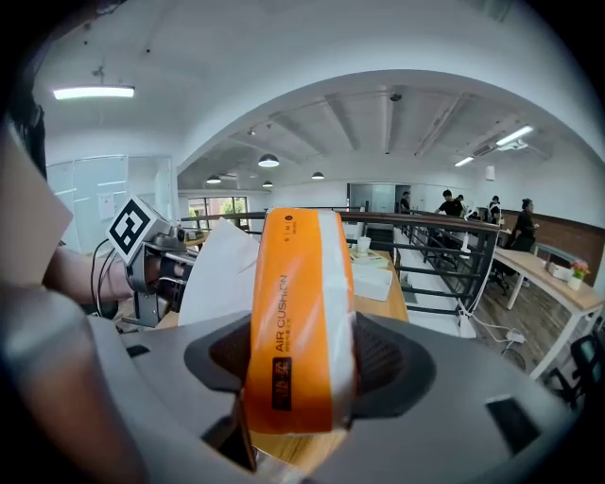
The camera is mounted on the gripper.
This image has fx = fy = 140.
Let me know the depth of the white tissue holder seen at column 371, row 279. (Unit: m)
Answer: 0.437 meters.
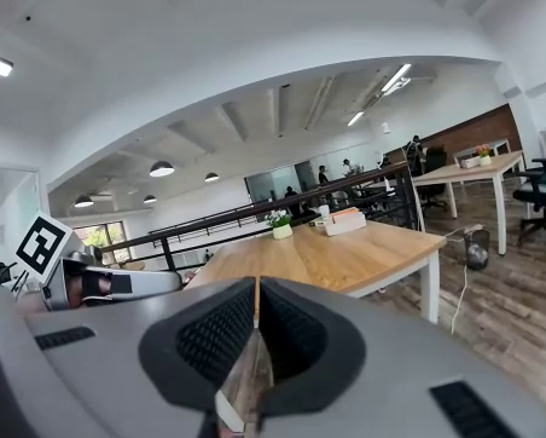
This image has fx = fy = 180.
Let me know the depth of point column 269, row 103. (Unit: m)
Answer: 4.807 meters.
